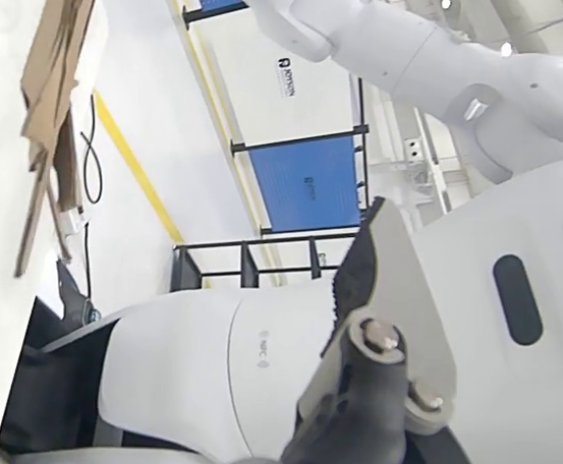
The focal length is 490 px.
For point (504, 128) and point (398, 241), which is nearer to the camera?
point (398, 241)

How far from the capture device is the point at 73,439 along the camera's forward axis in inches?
29.53

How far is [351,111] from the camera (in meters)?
4.057

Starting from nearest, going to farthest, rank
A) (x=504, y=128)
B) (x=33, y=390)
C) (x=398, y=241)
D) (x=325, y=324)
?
(x=398, y=241) → (x=325, y=324) → (x=504, y=128) → (x=33, y=390)

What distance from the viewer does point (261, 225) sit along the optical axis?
4.813 m

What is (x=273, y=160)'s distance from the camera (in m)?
4.371

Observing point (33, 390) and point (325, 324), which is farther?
point (33, 390)

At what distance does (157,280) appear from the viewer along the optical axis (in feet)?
7.885

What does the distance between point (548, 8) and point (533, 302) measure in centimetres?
532.6

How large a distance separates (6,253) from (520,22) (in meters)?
5.467

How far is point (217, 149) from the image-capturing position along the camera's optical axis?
3899mm

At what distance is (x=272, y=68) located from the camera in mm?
3764

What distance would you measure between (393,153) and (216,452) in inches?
192.65

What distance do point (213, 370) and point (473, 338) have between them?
245mm

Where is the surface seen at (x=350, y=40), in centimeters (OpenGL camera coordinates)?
(7.3, 20.0, -53.7)

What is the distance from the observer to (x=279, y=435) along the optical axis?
51.0 cm

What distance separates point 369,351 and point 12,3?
1.637 feet

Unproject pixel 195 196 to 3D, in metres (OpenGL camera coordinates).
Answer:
(-0.531, 0.220, -3.162)

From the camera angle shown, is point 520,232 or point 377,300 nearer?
point 377,300

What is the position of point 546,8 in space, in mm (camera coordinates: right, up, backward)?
(2293, 1966, -4858)

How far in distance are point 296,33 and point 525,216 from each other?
0.263 meters

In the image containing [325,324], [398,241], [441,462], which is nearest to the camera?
[441,462]

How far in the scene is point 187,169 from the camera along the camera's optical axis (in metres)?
3.047
